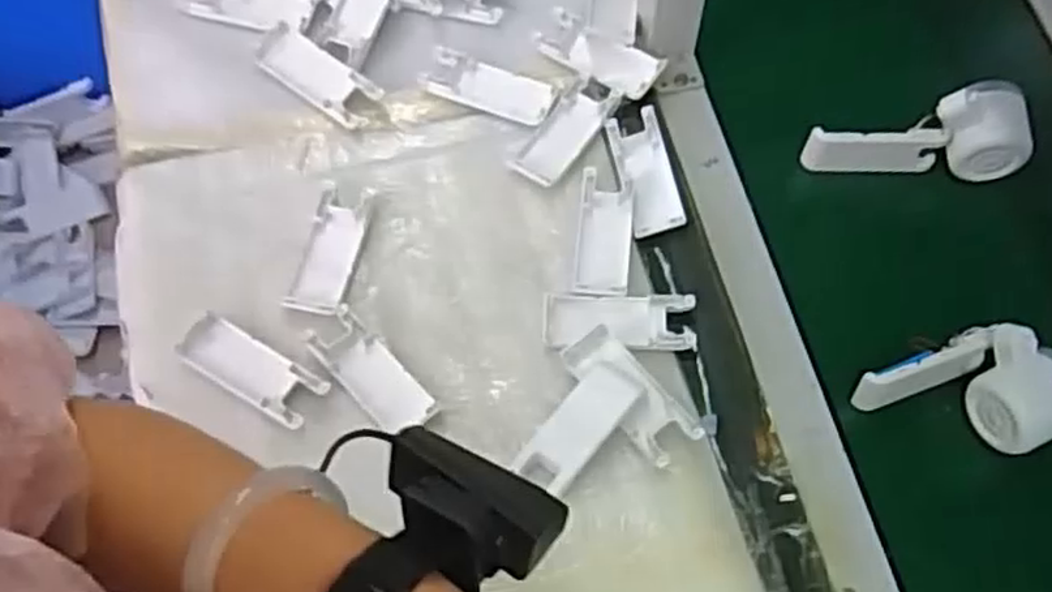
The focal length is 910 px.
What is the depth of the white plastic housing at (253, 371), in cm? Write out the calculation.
Edges: (178, 343), (304, 421)
True size ≈ 10.0 cm
Size in the image = √((304 - 178)² + (421 - 343)²) = 148 px
Distance from the camera = focal length × true size / size in the image = 910 × 10.0 / 148 = 61.5 cm
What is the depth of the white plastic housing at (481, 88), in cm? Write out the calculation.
Edges: (428, 69), (550, 111)
True size ≈ 10.0 cm
Size in the image = √((550 - 428)² + (111 - 69)²) = 129 px
Distance from the camera = focal length × true size / size in the image = 910 × 10.0 / 129 = 70.5 cm
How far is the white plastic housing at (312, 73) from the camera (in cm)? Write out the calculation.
Edges: (262, 45), (369, 120)
True size ≈ 10.1 cm
Size in the image = √((369 - 262)² + (120 - 45)²) = 131 px
Distance from the camera = focal length × true size / size in the image = 910 × 10.1 / 131 = 70.2 cm
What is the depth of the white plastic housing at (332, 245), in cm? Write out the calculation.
Edges: (362, 196), (317, 316)
True size ≈ 9.2 cm
Size in the image = √((362 - 317)² + (316 - 196)²) = 128 px
Distance from the camera = focal length × true size / size in the image = 910 × 9.2 / 128 = 65.4 cm
